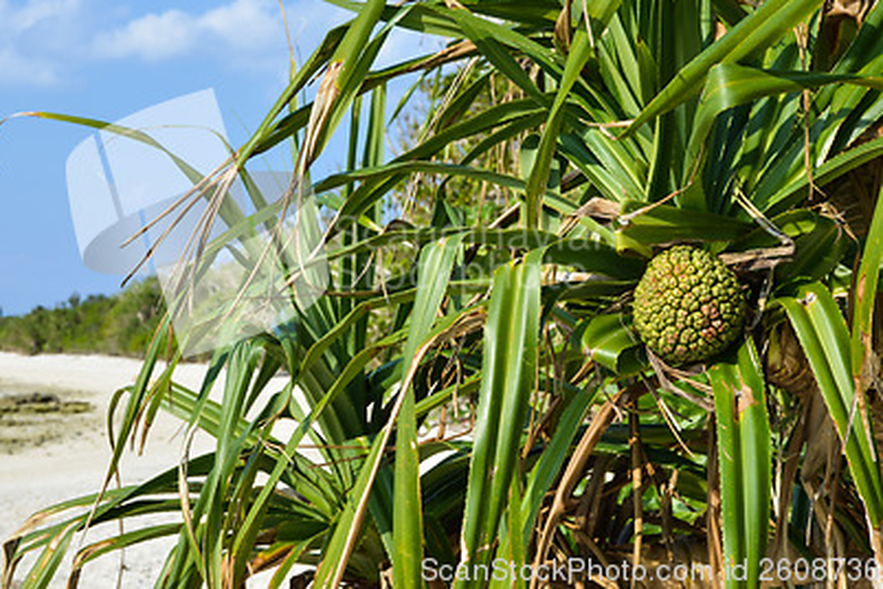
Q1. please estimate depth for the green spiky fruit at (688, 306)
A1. 1.93 m

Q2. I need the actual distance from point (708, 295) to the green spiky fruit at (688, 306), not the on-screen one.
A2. 0.03 m

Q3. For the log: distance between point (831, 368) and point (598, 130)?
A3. 0.55 m

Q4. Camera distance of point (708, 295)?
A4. 1.93 m

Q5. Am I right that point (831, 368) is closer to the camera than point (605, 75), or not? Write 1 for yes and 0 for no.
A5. 1

